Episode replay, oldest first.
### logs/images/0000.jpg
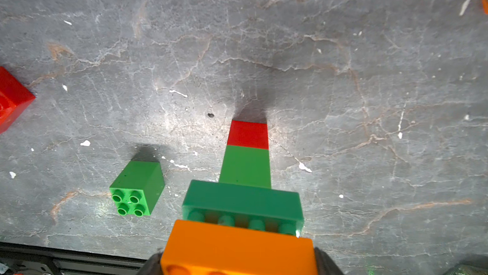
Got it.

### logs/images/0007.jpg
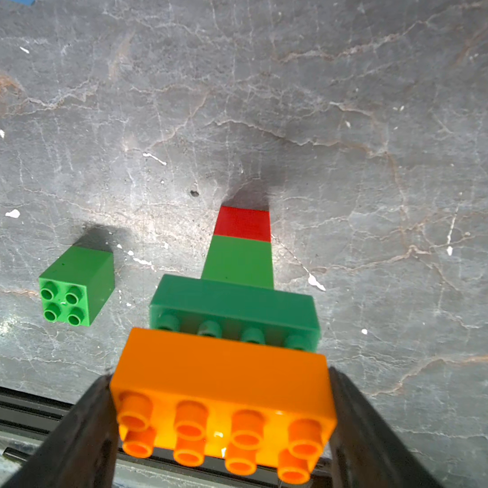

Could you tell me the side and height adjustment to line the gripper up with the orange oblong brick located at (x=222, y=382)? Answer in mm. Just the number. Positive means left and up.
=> (1, 11)
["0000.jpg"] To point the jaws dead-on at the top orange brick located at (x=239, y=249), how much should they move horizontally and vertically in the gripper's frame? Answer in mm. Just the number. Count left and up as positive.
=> (0, 11)
